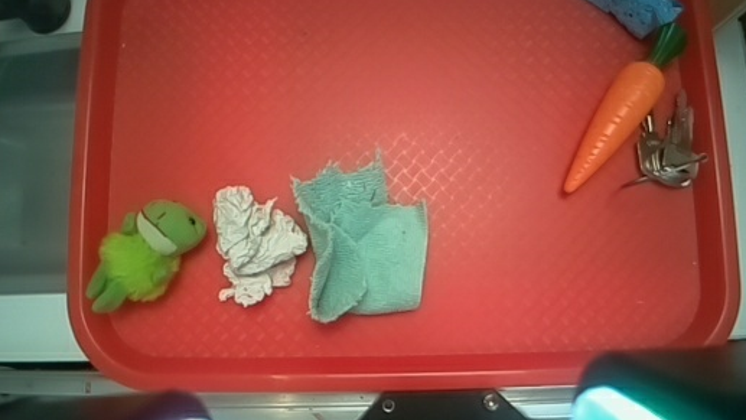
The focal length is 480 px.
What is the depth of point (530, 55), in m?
0.314
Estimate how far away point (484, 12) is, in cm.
31.7
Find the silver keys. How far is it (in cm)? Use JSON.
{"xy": [668, 153], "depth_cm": 29.8}
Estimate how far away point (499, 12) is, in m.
0.318
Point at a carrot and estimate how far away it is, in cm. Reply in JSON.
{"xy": [615, 126], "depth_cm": 28.7}
